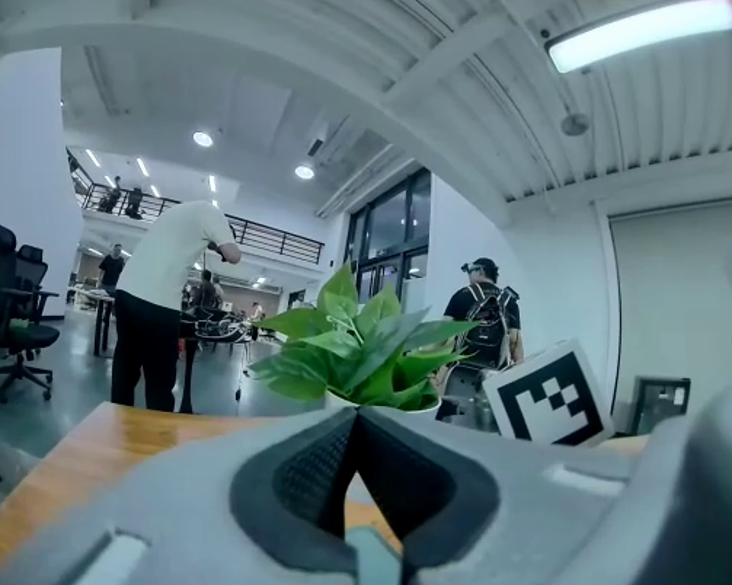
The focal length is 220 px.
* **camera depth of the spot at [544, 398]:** 3.9 in.
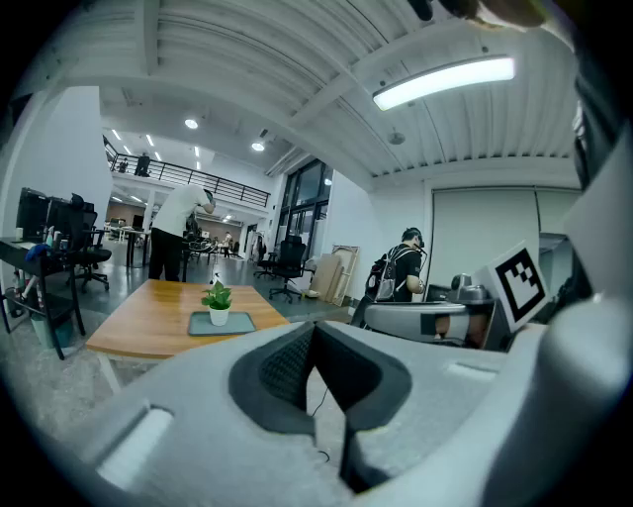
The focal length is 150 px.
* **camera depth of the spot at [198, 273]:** 115.0 in.
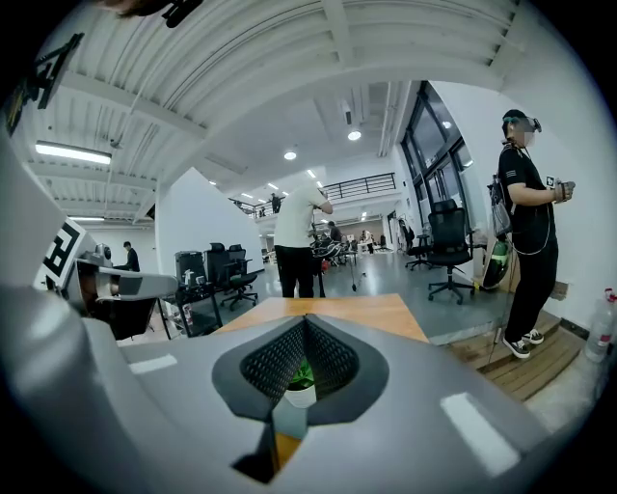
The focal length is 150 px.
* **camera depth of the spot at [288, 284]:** 59.4 in.
